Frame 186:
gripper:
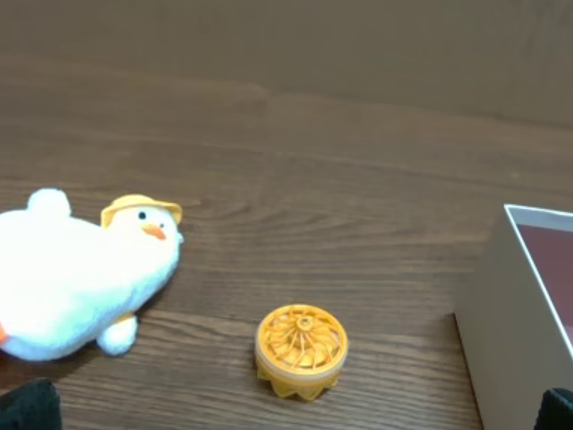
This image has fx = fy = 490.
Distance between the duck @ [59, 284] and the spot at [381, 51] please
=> approximately 45.0 cm
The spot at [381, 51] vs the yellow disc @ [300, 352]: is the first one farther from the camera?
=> yes
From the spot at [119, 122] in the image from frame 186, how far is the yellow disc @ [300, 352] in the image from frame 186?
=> approximately 33.5 cm
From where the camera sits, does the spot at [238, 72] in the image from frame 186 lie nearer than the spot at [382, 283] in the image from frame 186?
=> no
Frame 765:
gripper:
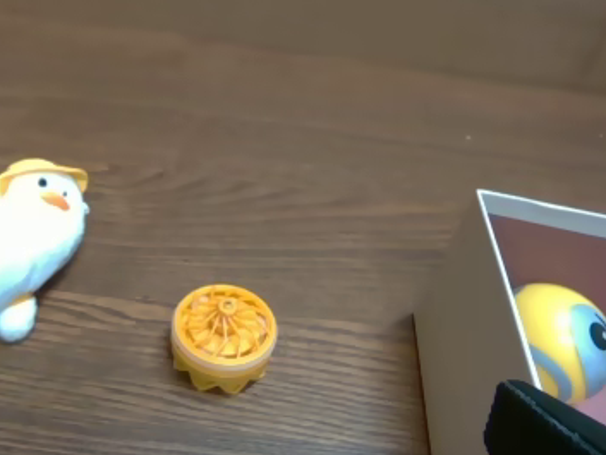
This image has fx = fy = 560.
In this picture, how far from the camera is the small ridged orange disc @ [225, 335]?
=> approximately 26.8 cm
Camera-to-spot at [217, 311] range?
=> approximately 27.8 cm
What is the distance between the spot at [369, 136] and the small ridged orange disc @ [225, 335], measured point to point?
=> approximately 27.3 cm
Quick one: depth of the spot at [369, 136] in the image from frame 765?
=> approximately 48.9 cm
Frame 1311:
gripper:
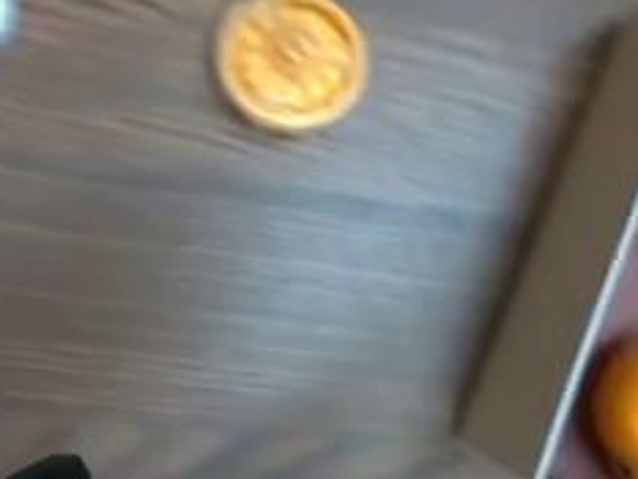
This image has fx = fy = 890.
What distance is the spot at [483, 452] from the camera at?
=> approximately 32.1 cm
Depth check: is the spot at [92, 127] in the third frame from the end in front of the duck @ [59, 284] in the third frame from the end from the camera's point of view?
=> no
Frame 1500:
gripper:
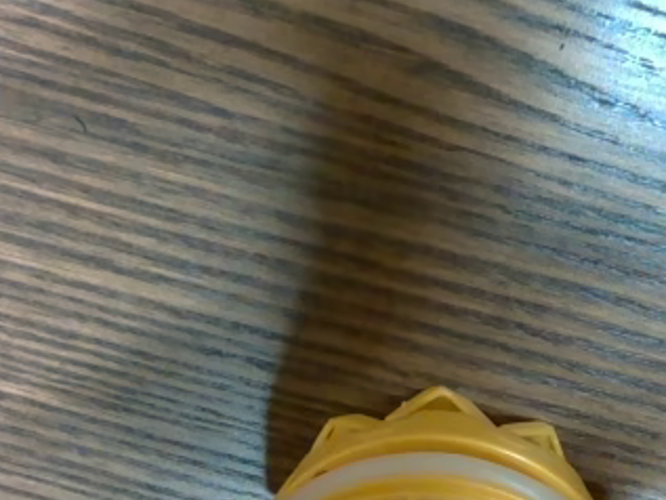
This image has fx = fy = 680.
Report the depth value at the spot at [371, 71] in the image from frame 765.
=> approximately 59.4 cm
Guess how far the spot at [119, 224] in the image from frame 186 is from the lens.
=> approximately 30.2 cm
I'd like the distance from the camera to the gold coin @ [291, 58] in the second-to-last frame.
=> approximately 32.5 cm
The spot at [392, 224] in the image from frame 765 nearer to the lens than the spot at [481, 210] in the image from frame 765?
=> no
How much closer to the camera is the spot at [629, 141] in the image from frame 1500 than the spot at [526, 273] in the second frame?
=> 22.7 cm
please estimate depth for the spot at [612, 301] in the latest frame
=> approximately 9.0 cm
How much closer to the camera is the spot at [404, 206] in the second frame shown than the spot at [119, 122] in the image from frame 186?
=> 7.4 cm
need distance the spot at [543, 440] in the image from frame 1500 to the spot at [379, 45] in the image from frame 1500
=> approximately 5.9 cm
